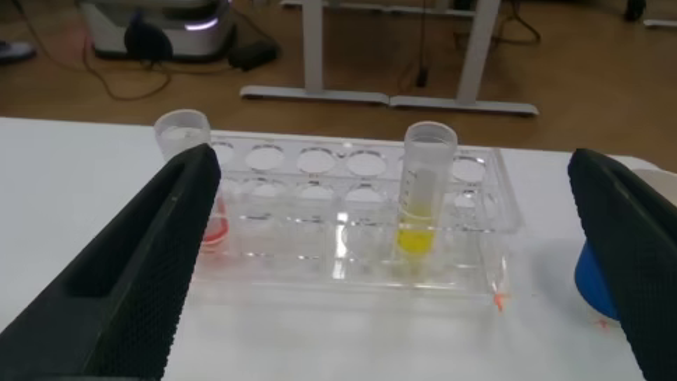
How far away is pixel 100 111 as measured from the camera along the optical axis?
68.27 inches

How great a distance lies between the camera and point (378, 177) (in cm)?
32.2

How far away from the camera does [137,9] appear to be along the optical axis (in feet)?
6.196

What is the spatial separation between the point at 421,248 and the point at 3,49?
2293 mm

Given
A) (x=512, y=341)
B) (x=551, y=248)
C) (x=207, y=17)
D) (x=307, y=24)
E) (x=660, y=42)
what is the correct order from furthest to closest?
(x=660, y=42) → (x=207, y=17) → (x=307, y=24) → (x=551, y=248) → (x=512, y=341)

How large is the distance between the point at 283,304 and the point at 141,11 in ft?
6.346

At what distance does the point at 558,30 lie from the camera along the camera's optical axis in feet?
7.814

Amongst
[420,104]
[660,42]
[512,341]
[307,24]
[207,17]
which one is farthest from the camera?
[660,42]

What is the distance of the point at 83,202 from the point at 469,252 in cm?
32.0

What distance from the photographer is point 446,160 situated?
26.1cm

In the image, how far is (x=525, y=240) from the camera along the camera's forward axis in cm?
36.7

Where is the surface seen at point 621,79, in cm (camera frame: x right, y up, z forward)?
(130.9, 51.3, 201.2)

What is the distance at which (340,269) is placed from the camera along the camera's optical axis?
1.129ft

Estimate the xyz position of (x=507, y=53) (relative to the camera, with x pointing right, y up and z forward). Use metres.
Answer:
(0.823, 0.665, 2.159)

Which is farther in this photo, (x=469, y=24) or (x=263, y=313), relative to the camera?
(x=469, y=24)

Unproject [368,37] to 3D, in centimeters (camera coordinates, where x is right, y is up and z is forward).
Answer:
(15.3, 76.7, 225.3)

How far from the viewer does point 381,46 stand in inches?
85.80

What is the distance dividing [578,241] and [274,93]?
1.565m

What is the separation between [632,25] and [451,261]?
282.3 centimetres

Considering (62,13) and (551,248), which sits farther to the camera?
(62,13)

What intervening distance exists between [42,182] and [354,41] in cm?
198.1

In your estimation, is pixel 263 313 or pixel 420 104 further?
pixel 420 104

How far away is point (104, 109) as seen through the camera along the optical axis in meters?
1.743
